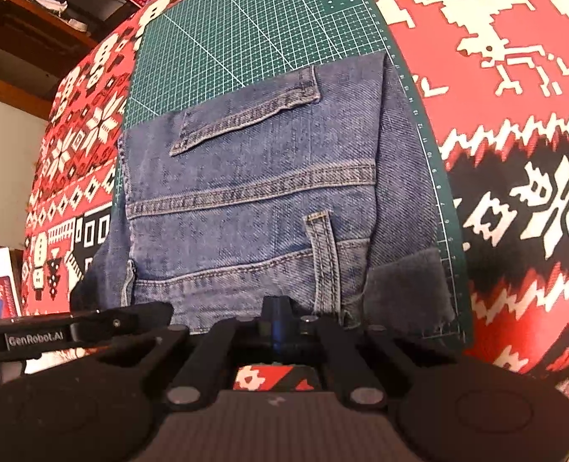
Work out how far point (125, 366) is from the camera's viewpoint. 6.7 cm
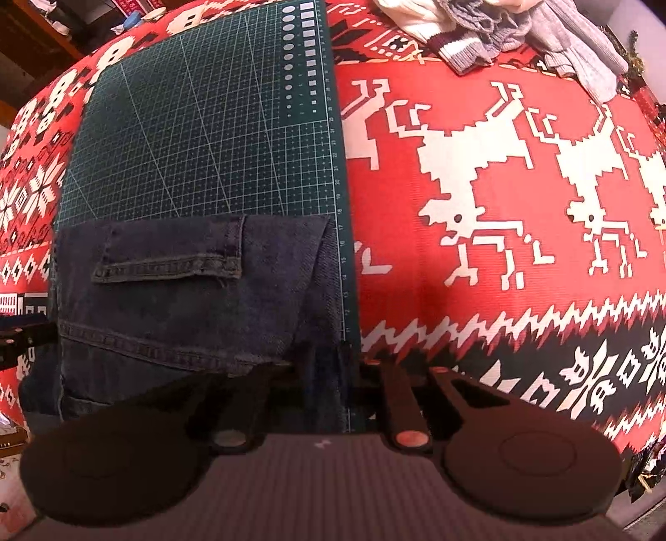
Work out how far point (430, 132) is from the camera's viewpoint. 18.6 cm
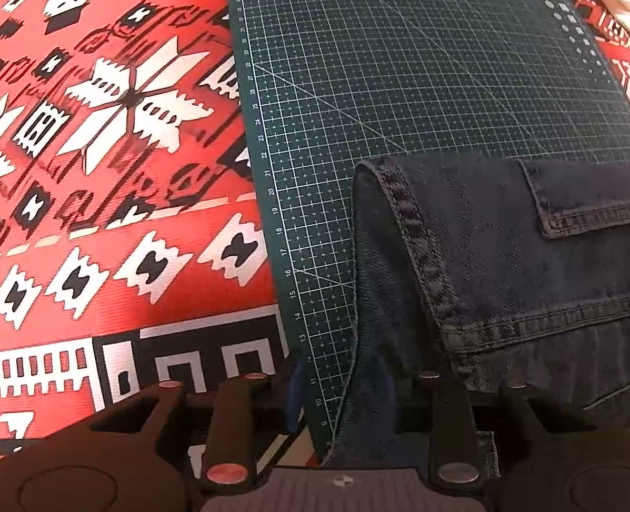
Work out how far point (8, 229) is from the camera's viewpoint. 17.5 cm
